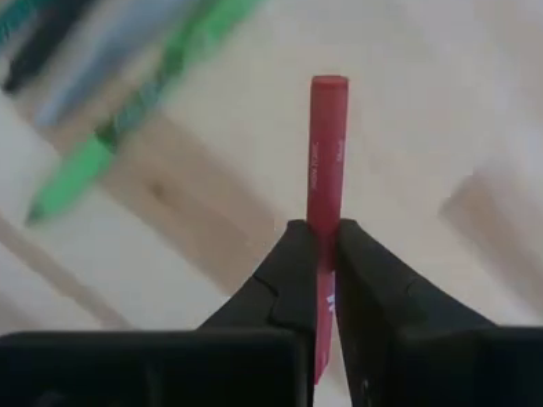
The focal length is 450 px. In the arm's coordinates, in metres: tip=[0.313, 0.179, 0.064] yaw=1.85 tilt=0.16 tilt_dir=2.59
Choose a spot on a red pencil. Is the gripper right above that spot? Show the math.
Red pencil: pixel (325, 173)
Spot straight below the gripper: (278, 160)
Error right in the image ≈ 0.000 m
Error up in the image ≈ 0.019 m (as if seen from straight overhead; perspective puts the point's pixel below the landing spot)
Image right, in the arm's axes = (cos(yaw), sin(yaw)) = (cos(1.85), sin(1.85)) = (-0.276, 0.961)
Image up, in the arm's axes = (-sin(yaw), cos(yaw)) = (-0.961, -0.276)
Move = error right × image right + error up × image up = 0.000 × (-0.276, 0.961) + 0.019 × (-0.961, -0.276) = (-0.018, -0.005) m
New position = tip + move = (0.313, 0.179) + (-0.018, -0.005) = (0.295, 0.174) m
Length of the move = √((-0.018)² + (-0.005)²) = 0.019 m
Lined up (within 0.02 m)? 0.019 < 0.02, so yes
